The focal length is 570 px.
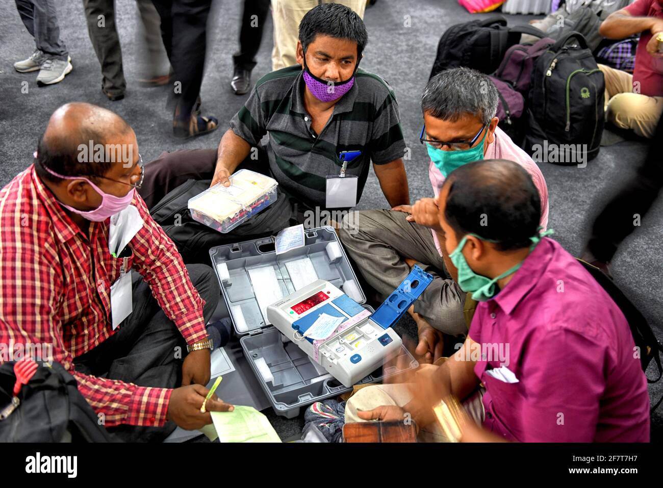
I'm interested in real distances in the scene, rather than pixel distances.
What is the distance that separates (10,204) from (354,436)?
108 centimetres

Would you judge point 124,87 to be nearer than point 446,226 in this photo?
No

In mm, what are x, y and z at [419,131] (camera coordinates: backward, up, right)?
(-3516, 698, 548)

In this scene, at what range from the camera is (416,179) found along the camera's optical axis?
125 inches

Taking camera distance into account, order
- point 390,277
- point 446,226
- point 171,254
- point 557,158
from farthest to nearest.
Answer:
point 557,158
point 390,277
point 171,254
point 446,226

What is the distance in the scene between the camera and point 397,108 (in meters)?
2.30

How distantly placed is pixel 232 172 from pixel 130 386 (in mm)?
1137

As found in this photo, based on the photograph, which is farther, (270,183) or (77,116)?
(270,183)

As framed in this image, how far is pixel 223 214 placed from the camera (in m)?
2.20

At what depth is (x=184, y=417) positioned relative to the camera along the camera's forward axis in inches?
62.6

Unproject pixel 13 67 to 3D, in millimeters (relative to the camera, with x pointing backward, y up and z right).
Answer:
(-3668, 1144, -2055)

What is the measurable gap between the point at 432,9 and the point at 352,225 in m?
3.21

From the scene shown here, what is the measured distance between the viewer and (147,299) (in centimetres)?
195

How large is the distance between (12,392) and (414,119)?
9.42ft

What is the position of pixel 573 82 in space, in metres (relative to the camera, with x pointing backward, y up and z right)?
(-3.15, 0.90, 1.34)

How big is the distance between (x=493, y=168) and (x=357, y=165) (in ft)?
3.90

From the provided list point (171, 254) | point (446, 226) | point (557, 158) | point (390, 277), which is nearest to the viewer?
point (446, 226)

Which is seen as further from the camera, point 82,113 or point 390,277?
point 390,277

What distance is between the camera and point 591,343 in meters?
1.15

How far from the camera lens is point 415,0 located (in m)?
4.98

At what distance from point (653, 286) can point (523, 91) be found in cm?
138

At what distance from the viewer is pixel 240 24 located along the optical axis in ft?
13.4
